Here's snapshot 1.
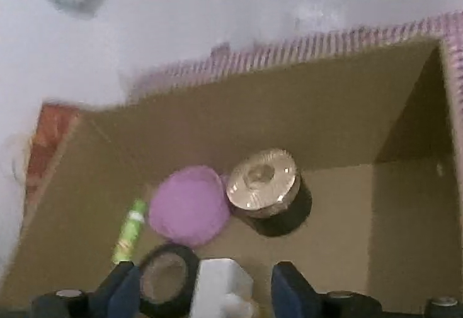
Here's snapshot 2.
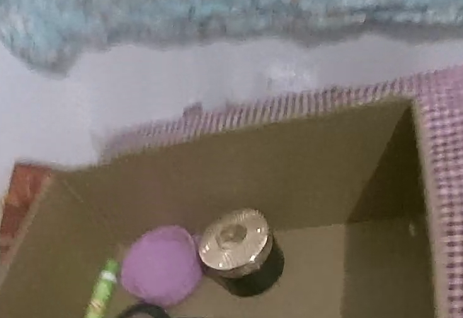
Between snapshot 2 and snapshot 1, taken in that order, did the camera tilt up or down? down
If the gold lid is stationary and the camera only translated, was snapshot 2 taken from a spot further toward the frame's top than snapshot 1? yes
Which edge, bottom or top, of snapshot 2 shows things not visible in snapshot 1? top
